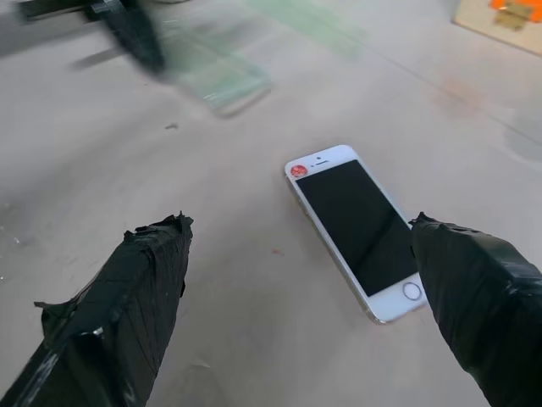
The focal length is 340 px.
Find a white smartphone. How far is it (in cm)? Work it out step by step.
Pixel: (360, 228)
Opposite edges: (318, 152), (413, 309)
Size in the image = sqrt((413 - 318)^2 + (309 - 152)^2) = 184 px
Real size ≈ 11.7 cm
Distance = focal length * real size / size in the image = 340 * 11.7 / 184 = 21.6 cm
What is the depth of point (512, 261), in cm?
6.7
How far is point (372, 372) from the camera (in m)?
0.16
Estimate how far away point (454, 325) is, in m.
0.08
